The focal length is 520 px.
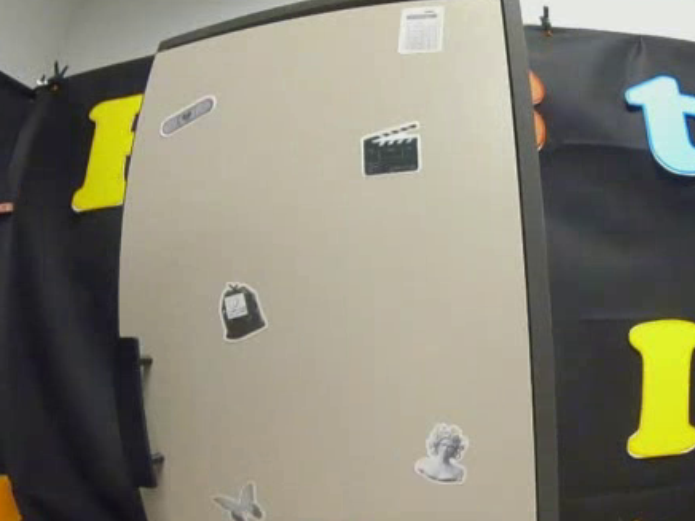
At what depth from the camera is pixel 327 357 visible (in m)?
0.349

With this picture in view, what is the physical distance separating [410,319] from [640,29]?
3.471 feet

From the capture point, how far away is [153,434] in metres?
0.387

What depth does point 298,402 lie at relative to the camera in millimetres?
350

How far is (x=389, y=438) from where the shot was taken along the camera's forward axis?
32.7 cm

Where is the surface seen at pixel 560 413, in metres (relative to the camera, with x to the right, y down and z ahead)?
(0.356, 0.298, 0.778)

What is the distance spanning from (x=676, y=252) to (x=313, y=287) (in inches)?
29.13

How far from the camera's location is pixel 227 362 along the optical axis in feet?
1.225

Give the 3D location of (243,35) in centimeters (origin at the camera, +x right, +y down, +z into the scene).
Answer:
(-11.1, -23.8, 43.5)

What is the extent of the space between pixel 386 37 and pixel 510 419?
0.351 meters

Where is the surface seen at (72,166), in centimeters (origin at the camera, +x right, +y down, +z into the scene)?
(-61.7, -24.0, 99.2)

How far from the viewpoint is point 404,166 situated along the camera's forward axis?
360 mm

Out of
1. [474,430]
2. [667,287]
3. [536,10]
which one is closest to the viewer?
[474,430]

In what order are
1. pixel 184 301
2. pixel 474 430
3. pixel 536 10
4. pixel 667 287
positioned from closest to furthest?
pixel 474 430, pixel 184 301, pixel 667 287, pixel 536 10

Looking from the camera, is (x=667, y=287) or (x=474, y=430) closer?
(x=474, y=430)

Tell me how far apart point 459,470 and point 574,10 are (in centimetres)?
114.0

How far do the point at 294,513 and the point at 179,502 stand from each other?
4.31 inches

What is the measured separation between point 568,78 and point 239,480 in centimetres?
94.7

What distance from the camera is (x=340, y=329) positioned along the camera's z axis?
35.0 centimetres

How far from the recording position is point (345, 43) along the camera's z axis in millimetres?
400

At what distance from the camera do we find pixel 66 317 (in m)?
0.915

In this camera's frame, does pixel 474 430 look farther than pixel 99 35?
No

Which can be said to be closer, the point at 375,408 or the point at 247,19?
the point at 375,408
